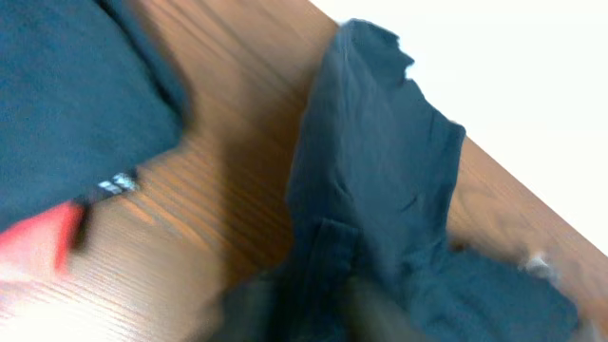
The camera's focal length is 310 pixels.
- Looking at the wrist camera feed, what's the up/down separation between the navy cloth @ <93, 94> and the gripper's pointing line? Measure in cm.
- 2.7 cm up
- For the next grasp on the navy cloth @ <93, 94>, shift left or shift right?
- left
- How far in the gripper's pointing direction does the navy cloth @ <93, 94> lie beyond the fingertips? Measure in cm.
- 14.5 cm
